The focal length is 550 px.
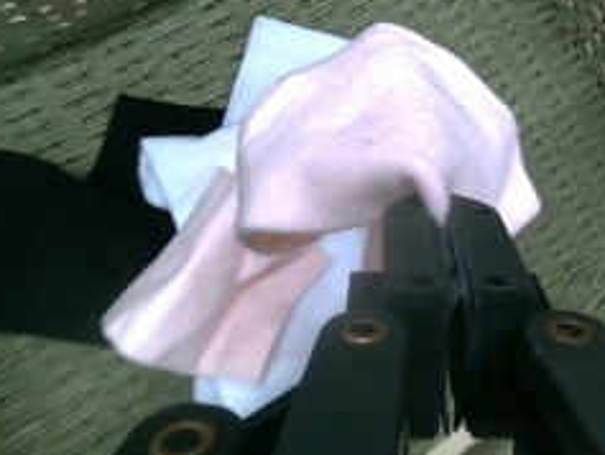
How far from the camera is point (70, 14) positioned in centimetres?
27.9

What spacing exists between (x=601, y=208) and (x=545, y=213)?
38mm

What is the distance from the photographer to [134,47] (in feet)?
0.96

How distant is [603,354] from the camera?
0.06 meters

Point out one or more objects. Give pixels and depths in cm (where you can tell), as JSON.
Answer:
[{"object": "pink sock", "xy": [379, 136]}, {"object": "black sock", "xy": [21, 239], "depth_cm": 26.8}]

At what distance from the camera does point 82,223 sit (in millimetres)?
267

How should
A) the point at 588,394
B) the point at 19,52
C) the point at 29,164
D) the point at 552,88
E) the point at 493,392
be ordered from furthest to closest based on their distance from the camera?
the point at 552,88, the point at 19,52, the point at 29,164, the point at 493,392, the point at 588,394

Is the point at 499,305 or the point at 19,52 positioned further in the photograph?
the point at 19,52

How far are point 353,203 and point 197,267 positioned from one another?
0.324 feet

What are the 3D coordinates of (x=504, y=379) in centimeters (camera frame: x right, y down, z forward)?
(2.9, 2.2, 7.8)

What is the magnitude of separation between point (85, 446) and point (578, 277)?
264 millimetres

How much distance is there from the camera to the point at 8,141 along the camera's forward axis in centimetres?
28.3

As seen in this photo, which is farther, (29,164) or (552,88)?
(552,88)

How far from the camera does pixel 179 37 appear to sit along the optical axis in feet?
0.97

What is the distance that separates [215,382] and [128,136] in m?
0.12

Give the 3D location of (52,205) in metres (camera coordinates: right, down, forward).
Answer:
(-0.111, -0.010, 0.265)

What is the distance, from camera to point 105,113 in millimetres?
289

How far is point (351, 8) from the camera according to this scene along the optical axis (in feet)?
1.01
